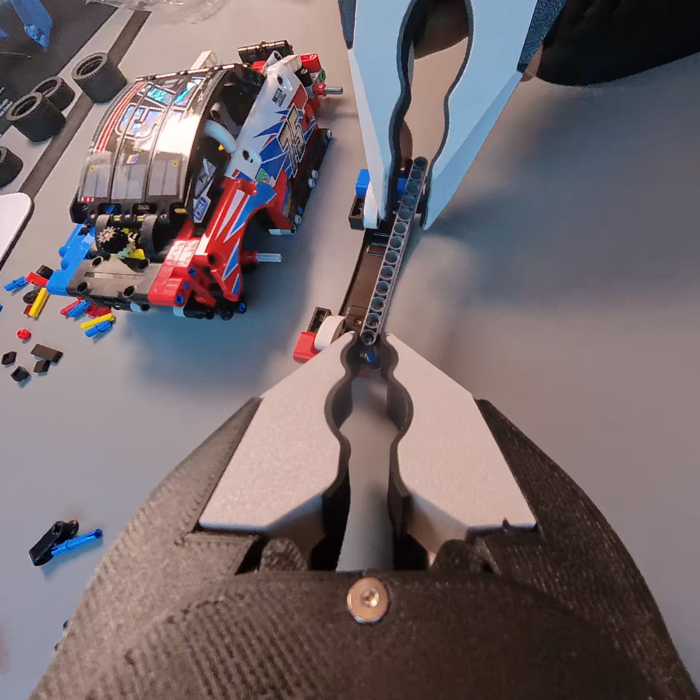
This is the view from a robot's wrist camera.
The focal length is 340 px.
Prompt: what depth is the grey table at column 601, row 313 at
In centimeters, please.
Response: I'd say 15.6 cm.

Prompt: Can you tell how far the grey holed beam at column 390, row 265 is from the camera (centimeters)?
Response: I'd estimate 15.9 cm.

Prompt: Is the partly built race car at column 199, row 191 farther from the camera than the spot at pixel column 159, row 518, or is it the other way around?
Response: It's the partly built race car at column 199, row 191.

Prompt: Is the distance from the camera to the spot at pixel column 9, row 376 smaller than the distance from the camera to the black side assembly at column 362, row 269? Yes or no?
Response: no

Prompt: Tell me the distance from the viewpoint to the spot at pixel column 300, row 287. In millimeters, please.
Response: 212 mm or so.

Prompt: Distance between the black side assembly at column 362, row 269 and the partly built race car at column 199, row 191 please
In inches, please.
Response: Just about 3.6 in.

